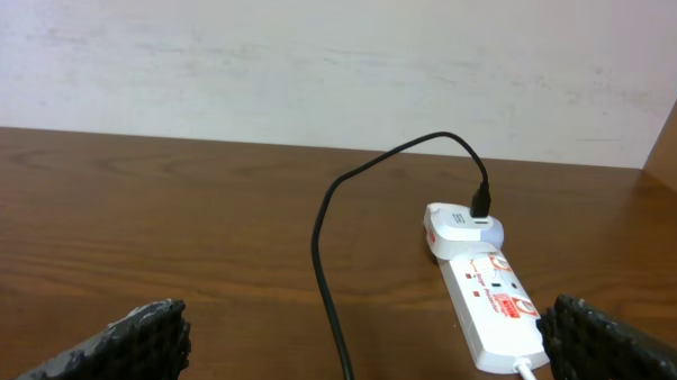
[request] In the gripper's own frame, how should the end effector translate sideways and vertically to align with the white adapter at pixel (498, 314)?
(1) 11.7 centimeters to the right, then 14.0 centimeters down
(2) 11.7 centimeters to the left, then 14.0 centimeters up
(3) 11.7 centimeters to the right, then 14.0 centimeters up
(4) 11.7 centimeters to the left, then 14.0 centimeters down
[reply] 1
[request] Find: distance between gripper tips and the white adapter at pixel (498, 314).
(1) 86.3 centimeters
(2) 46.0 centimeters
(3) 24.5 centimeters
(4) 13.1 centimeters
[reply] 3
